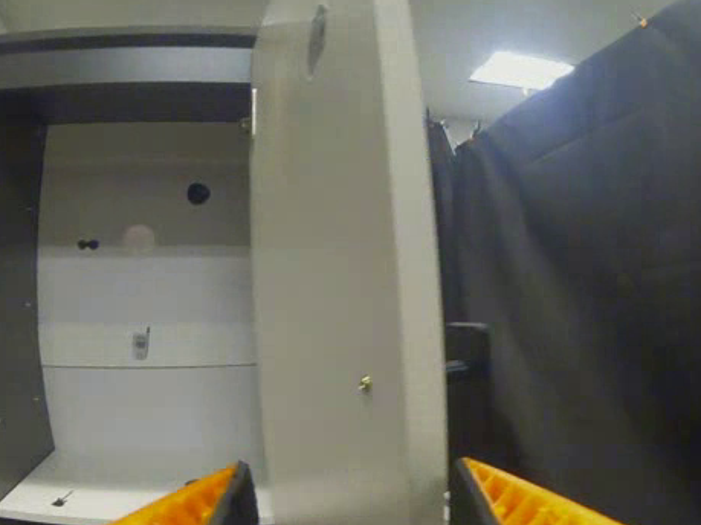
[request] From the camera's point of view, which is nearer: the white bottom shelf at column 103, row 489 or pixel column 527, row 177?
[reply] The white bottom shelf at column 103, row 489
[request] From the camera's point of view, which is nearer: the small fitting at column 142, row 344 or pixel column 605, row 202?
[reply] The small fitting at column 142, row 344
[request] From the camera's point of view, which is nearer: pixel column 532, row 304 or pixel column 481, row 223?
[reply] Pixel column 532, row 304
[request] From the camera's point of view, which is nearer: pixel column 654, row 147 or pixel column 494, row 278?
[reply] Pixel column 654, row 147
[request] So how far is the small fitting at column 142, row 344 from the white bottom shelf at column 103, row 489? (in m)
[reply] Approx. 0.26 m
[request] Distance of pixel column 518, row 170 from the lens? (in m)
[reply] Approx. 1.40 m
